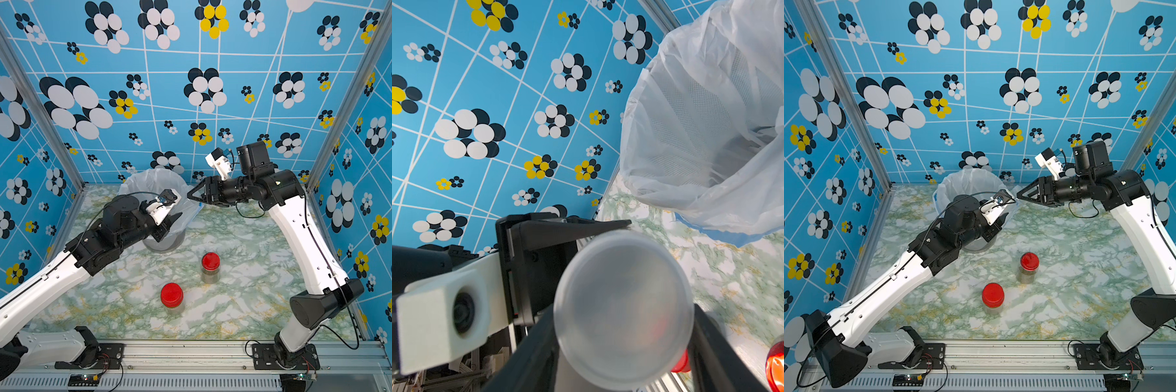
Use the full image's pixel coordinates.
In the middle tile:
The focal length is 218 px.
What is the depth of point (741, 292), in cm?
40.1
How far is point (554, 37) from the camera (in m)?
0.57
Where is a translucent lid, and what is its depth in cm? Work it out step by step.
Position in the image: (624, 309)
Opposite edges: (553, 310), (694, 310)
Apparent size = 694 - 553 = 141 px
Real size ≈ 5.4 cm
Depth = focal length × real size / apparent size = 218 × 5.4 / 141 = 8.3 cm
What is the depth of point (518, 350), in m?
0.07
